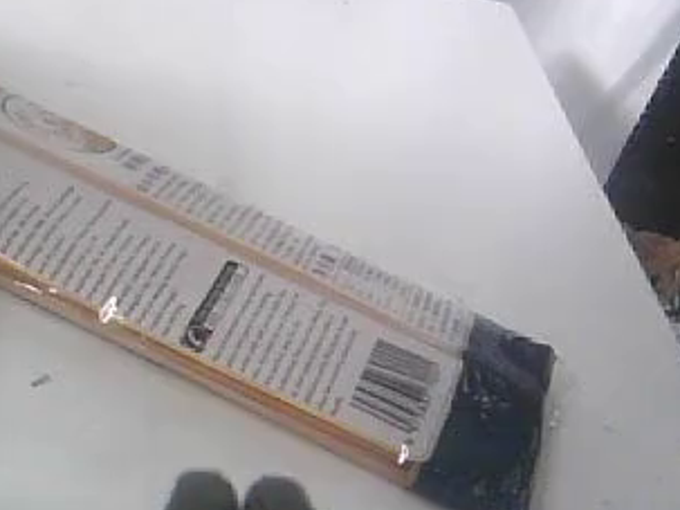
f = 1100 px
Give me the range from the camera to the flat box at pixel column 176, row 277.
Answer:
37.1 cm
Judging from the image, how far is the point at column 393, row 394 from the point at column 638, row 358?
Answer:
14.8 cm
Is the point at column 221, row 385 in front of the point at column 622, row 344, as seen from the camera?
Answer:
yes
